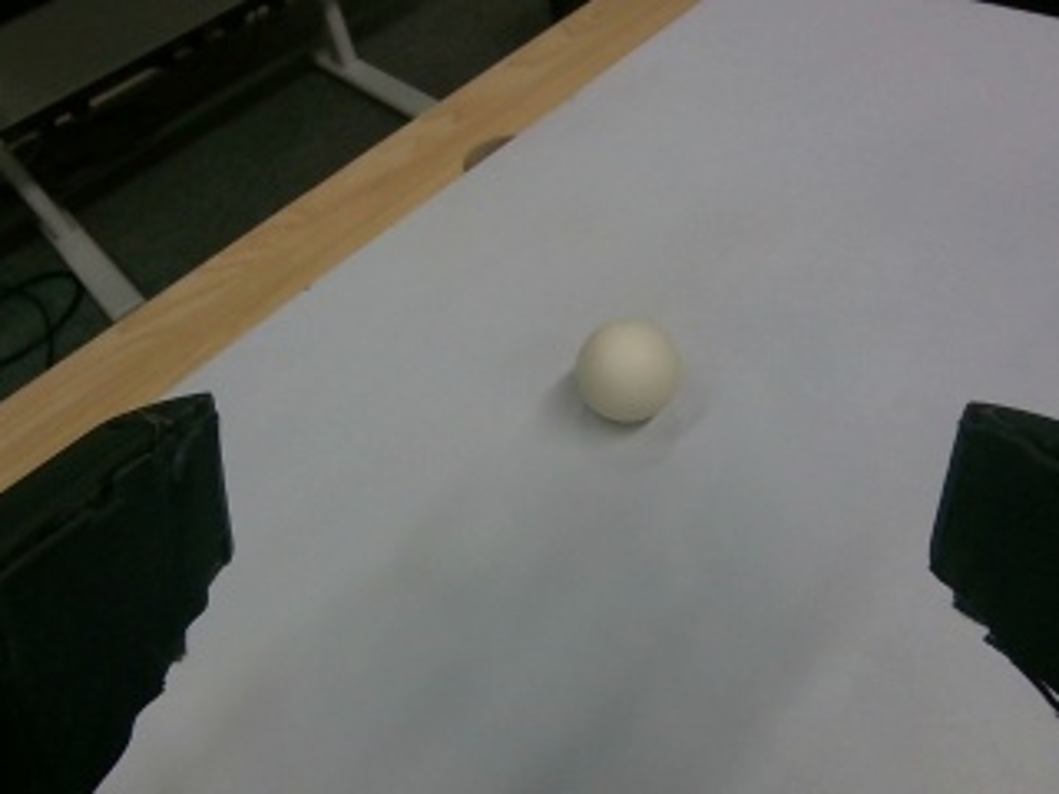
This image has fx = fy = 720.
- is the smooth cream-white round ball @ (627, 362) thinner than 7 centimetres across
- Yes.
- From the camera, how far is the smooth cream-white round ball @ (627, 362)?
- About 26.6 centimetres.
